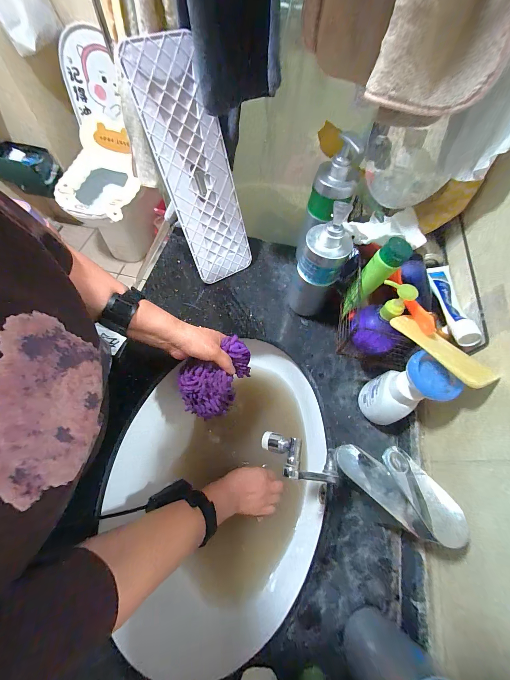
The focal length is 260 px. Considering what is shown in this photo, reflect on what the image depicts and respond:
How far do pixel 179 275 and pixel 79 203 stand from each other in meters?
0.99

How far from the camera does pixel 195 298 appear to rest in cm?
56.0

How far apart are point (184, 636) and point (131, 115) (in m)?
1.19

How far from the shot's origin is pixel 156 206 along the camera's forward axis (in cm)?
127.1

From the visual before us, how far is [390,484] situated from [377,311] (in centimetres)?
23.3

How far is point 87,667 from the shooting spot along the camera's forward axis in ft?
1.05

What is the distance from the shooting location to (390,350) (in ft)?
1.31

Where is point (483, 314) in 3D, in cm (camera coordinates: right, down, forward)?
(29.8, -3.4, 33.9)

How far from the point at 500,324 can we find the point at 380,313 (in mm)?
134

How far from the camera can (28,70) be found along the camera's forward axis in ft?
3.42

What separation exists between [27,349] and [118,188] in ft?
5.14

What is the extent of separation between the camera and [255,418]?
21.50 inches

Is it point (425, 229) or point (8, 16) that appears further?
point (8, 16)

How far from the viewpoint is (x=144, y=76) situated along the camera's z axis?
0.38 metres

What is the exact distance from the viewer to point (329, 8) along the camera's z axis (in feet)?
2.55

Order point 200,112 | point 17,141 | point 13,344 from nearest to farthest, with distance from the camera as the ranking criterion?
point 13,344
point 200,112
point 17,141

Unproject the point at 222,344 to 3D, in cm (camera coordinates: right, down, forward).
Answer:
(-5.4, 0.8, 43.3)

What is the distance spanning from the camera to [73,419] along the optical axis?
9.08 inches

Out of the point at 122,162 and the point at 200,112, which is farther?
the point at 122,162

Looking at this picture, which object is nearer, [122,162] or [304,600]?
[304,600]

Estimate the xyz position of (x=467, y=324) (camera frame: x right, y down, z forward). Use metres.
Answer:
(0.275, -0.020, 0.337)

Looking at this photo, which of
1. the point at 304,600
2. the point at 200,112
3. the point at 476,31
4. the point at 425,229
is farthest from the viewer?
the point at 425,229

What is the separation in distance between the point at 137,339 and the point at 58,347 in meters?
0.16
